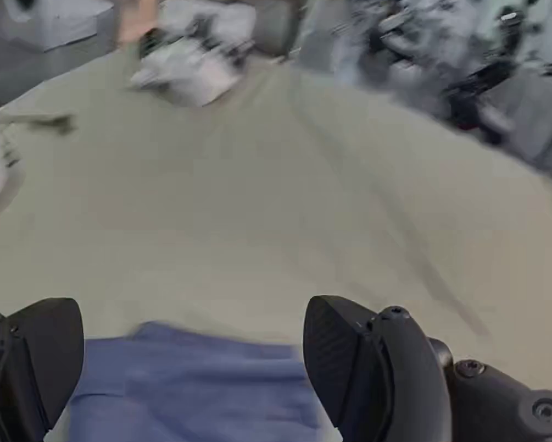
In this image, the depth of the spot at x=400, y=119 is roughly 35 inches.
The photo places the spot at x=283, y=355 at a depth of 13 inches.
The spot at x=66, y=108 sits 19 inches from the camera.
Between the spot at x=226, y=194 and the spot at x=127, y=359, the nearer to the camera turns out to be the spot at x=127, y=359.
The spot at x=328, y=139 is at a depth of 26 inches.
